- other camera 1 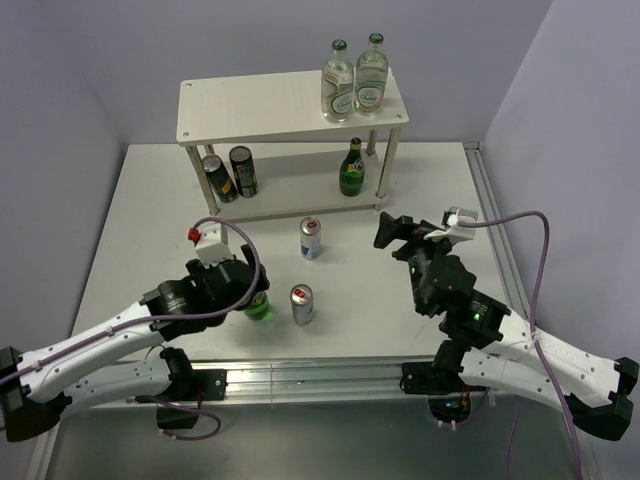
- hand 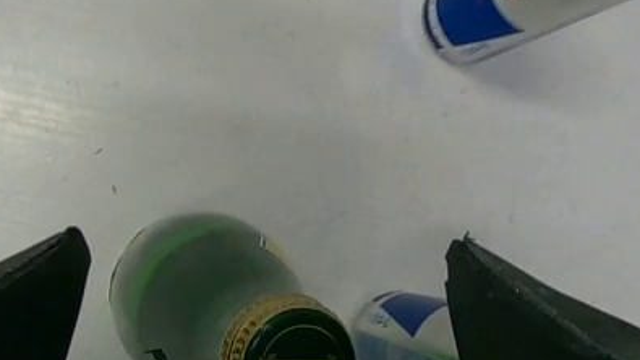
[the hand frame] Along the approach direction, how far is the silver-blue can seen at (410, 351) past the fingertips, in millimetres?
34 mm
